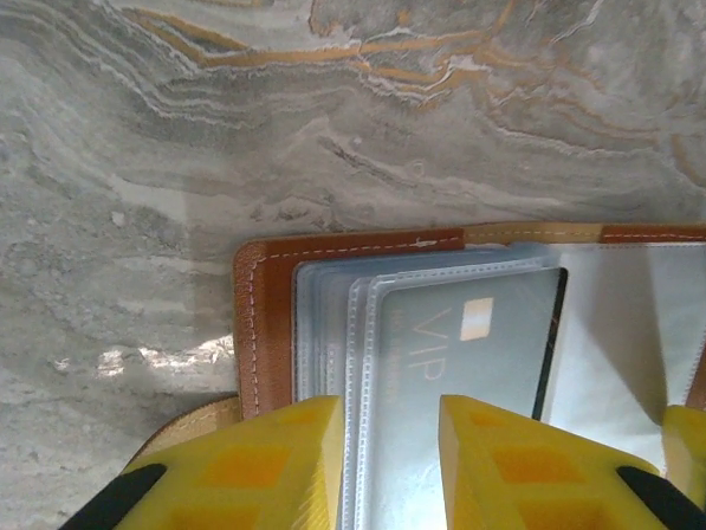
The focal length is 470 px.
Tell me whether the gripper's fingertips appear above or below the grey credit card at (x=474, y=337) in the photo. In the photo, the gripper's fingertips are below the grey credit card at (x=474, y=337).
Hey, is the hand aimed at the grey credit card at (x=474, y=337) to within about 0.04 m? yes
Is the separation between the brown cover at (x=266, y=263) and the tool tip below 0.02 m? no
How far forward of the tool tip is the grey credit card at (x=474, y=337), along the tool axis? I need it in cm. That'd be 2.9 cm.
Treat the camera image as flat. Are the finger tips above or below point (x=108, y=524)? In the camera image, the finger tips are above point (x=108, y=524).
